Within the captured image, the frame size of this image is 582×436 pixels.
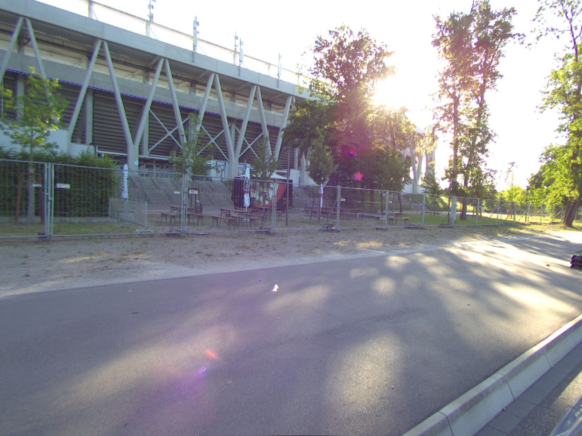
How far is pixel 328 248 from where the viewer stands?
1053 centimetres

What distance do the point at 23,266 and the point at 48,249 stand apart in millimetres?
1617

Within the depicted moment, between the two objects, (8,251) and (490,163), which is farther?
(490,163)

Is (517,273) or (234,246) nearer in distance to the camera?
(517,273)

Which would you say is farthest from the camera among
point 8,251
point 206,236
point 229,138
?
point 229,138

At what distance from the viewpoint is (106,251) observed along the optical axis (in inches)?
324

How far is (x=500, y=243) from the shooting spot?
14026mm

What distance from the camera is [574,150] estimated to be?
32271mm

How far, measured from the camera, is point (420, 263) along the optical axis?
845 cm

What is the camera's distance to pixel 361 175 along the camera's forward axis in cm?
3661

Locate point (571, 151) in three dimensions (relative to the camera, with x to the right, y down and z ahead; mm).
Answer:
(26153, -5957, 32581)

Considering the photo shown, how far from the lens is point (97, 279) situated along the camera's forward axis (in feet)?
19.1

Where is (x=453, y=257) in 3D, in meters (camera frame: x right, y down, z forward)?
(4.47, 1.05, 9.74)

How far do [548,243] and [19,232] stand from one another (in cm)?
1955

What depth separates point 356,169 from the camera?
36.5 m

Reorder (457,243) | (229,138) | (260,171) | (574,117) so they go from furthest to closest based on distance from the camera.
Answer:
(229,138), (574,117), (260,171), (457,243)

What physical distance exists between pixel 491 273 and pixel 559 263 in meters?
3.35

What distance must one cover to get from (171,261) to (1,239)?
544 cm

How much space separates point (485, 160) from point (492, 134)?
202 inches

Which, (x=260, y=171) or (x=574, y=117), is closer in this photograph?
(x=260, y=171)

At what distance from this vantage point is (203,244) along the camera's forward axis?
10108 mm

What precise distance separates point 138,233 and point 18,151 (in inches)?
292

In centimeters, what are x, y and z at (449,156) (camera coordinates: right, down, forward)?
(1361, -506, 3047)
